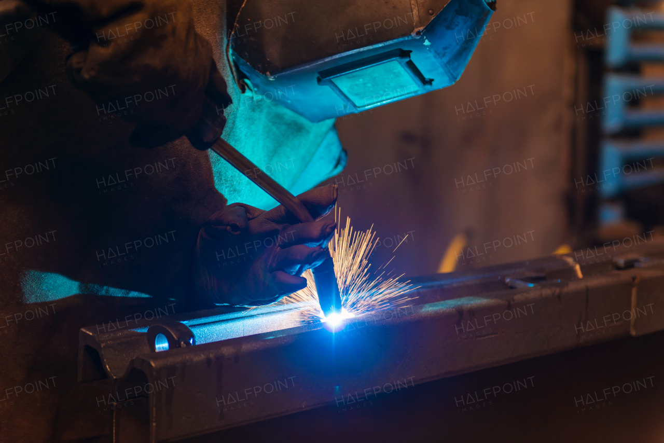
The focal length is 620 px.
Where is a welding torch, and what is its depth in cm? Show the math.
Location: (301, 215)
Edge pixels: (220, 137), (340, 312)
Size in pixels = sqrt((340 - 220)^2 + (312 - 137)^2) = 212 px
True size ≈ 22.5 cm
Distance = focal length * true size / size in pixels = 620 * 22.5 / 212 = 65.8 cm
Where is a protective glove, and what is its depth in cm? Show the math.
Location: (259, 251)
Edge pixels: (190, 288), (336, 200)
Size in pixels = sqrt((336 - 190)^2 + (288 - 200)^2) = 170 px
True size ≈ 18.1 cm
Distance = focal length * true size / size in pixels = 620 * 18.1 / 170 = 66.0 cm
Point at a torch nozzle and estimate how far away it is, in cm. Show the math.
Location: (327, 288)
Edge pixels: (323, 261), (331, 313)
Size in pixels = sqrt((331 - 323)^2 + (313 - 261)^2) = 53 px
True size ≈ 5.6 cm
Distance = focal length * true size / size in pixels = 620 * 5.6 / 53 = 65.5 cm
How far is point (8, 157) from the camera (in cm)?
64.7
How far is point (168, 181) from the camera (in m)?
0.720
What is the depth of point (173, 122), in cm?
59.4
